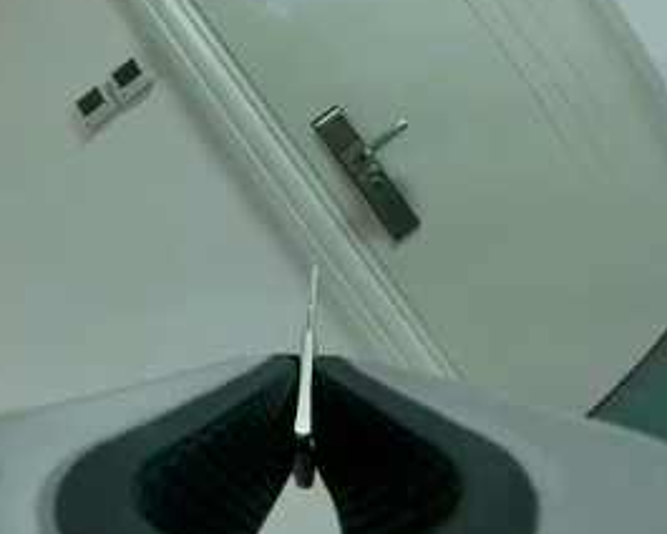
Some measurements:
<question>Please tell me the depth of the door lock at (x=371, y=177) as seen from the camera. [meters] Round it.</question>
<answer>Roughly 0.81 m.</answer>
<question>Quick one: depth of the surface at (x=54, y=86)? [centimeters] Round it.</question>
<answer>I'd estimate 70 cm.</answer>
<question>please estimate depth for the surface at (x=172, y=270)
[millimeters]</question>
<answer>Somewhere near 812 mm.</answer>
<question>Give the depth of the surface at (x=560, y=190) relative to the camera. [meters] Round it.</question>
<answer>Estimated at 0.87 m.</answer>
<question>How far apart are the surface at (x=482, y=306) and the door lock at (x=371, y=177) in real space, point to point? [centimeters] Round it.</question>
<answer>Best guess: 41 cm.</answer>
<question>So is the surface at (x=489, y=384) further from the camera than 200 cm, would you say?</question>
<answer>Nope</answer>
